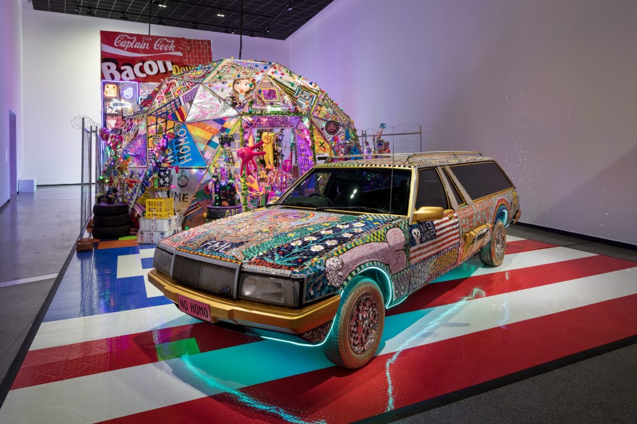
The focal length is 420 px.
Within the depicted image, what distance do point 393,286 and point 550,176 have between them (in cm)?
672

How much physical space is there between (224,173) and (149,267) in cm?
319

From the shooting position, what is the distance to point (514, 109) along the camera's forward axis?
29.9ft

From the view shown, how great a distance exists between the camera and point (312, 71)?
18719 mm

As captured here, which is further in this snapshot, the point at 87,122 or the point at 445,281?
the point at 87,122

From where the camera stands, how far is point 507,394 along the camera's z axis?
282 cm

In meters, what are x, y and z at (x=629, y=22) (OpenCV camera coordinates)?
(5.06, -3.09, 6.79)

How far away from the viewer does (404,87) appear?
40.9 feet

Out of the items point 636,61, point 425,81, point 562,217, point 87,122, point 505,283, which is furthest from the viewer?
point 87,122

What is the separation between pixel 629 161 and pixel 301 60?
15.5 m

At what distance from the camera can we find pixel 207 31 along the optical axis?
1975cm

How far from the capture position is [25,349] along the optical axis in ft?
11.5

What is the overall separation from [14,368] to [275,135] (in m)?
8.08

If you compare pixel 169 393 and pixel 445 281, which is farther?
pixel 445 281

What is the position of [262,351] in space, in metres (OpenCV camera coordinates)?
(-0.46, 1.16, 3.46)

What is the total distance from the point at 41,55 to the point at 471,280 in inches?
785

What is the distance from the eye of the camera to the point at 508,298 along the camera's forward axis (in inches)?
185

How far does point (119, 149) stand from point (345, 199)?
7.34 m

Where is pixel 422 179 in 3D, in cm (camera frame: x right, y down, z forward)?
(102, -32, 410)

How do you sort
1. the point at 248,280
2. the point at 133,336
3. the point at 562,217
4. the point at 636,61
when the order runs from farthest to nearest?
the point at 562,217 → the point at 636,61 → the point at 133,336 → the point at 248,280

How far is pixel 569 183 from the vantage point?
319 inches

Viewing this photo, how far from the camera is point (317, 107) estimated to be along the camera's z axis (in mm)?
9836

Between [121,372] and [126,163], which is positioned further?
[126,163]
